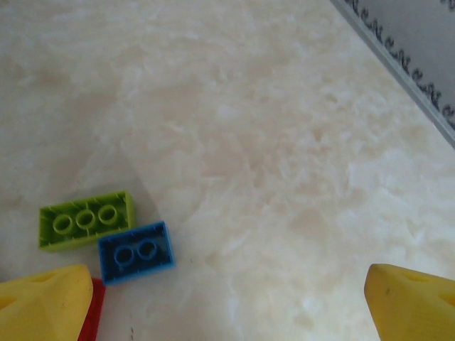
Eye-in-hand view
Which horizontal and vertical shift centers the end effector on the red lego at (89, 330)?
In the plane at right angles to the fingers, the tool must move to align with the red lego at (89, 330) by 9.1 cm left and 9.9 cm down.
In gripper-forward terms, how far away is the blue lego at (136, 252) from the tips?
The forward distance from the fingertips along the approach axis to the blue lego at (136, 252) is 8.5 cm.
To get my fingers lined up with the blue lego at (136, 252), which way and how far do I move sideways?
The left/right displacement of the blue lego at (136, 252) relative to the tool tip is 6.5 cm left.
Depth estimate for the red lego at (89, 330), please.
The red lego at (89, 330) sits 18.1 cm from the camera.
